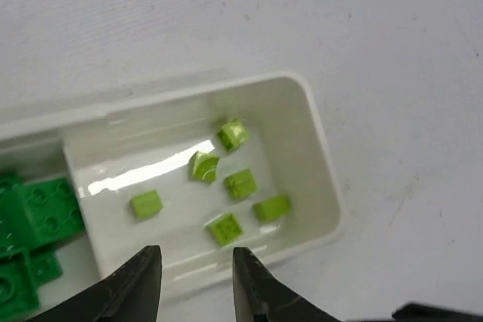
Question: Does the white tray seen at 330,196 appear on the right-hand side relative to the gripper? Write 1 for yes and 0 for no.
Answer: 1

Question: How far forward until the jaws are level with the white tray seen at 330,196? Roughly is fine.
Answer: approx. 7 cm

